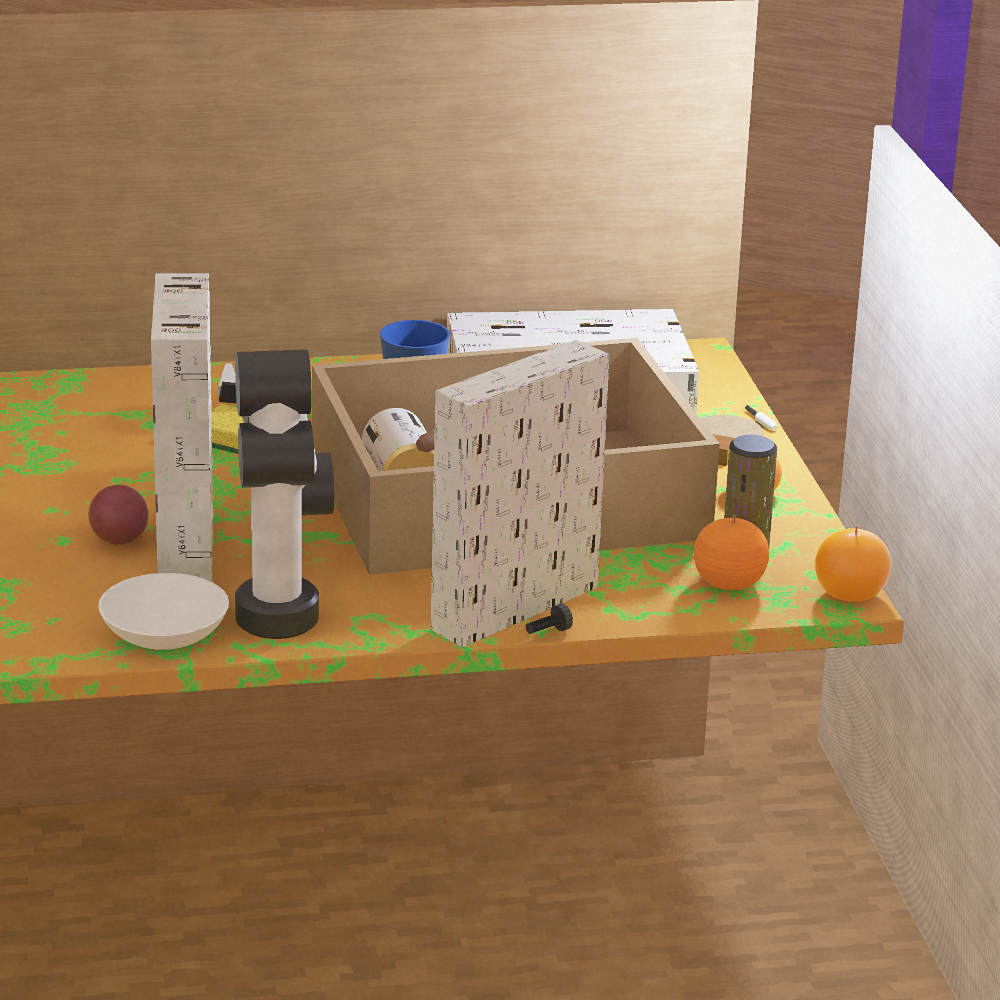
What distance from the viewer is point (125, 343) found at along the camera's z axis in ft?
11.782

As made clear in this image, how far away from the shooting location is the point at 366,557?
3136 millimetres

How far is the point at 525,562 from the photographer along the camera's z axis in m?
3.016

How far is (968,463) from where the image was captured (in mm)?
3387

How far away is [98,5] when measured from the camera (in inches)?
227.85

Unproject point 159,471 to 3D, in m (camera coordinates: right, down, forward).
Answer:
(-0.361, -0.030, 3.021)

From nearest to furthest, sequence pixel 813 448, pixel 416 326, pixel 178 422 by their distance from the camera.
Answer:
pixel 178 422
pixel 416 326
pixel 813 448

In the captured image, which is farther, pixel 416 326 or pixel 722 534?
pixel 416 326

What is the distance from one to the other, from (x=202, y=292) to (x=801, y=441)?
208.4 cm

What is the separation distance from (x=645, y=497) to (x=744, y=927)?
751 millimetres

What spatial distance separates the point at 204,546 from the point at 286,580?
12.8cm

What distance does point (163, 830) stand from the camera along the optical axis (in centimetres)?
382.7

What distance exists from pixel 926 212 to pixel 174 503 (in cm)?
104.0

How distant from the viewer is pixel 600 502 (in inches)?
120.82

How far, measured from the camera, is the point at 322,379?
329.9 cm

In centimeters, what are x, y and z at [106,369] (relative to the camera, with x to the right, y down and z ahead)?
(-49.7, -16.5, 359.5)

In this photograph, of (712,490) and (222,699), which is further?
(222,699)

